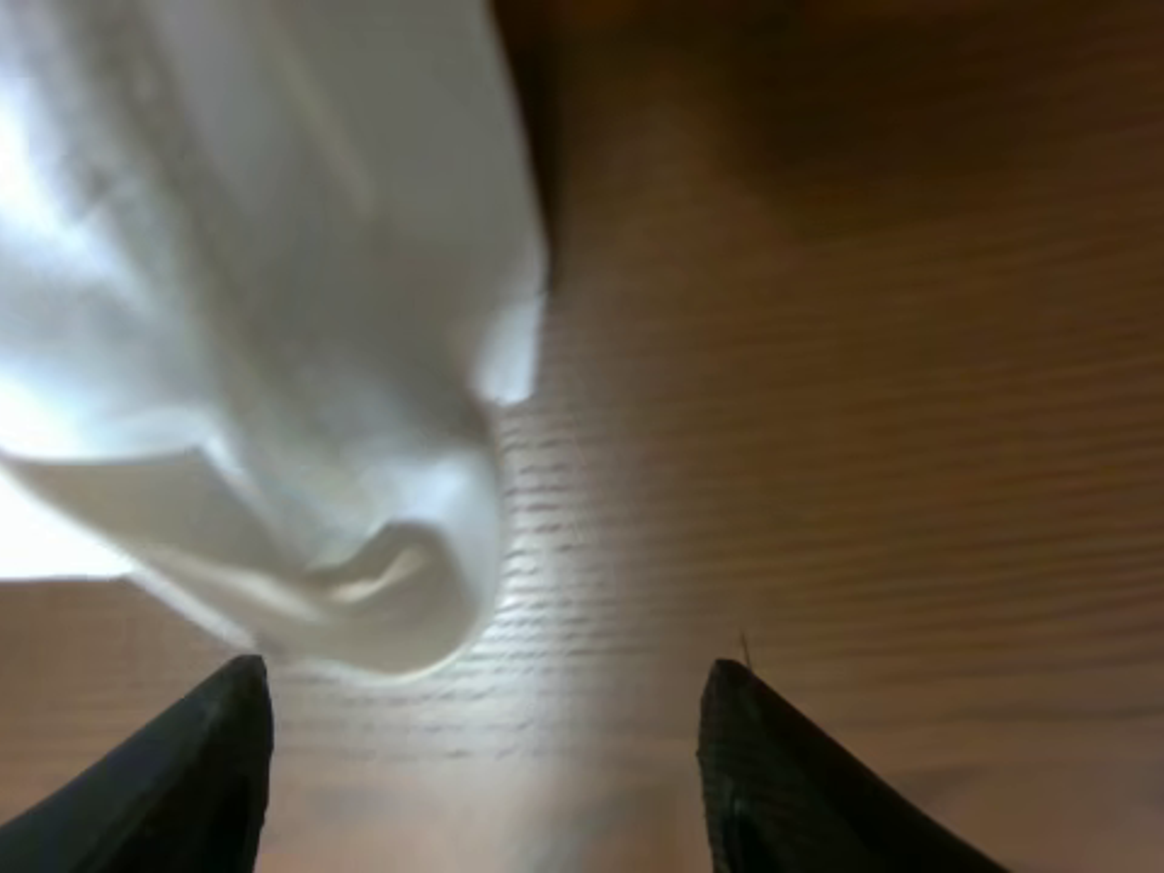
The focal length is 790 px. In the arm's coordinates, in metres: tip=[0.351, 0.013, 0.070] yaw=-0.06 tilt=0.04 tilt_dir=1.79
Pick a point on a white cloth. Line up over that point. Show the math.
White cloth: at (132, 229)
Where the gripper would land: (493, 448)
Gap right in the image ≈ -0.072 m
Gap up in the image ≈ 0.046 m
Image right, in the arm's axes = (cos(yaw), sin(yaw)) = (cos(-0.06), sin(-0.06)) = (0.998, -0.060)
Image up, in the arm's axes = (-sin(yaw), cos(yaw)) = (0.060, 0.998)
Move = gap right × image right + gap up × image up = -0.072 × (0.998, -0.060) + 0.046 × (0.060, 0.998) = (-0.069, 0.050) m
Goal = tip + move = (0.351, 0.013) + (-0.069, 0.050) = (0.282, 0.063) m
Distance to move = √((-0.069)² + 0.050²) = 0.085 m
Lined up before moving (within 0.02 m)? 0.085 ≥ 0.02, so no
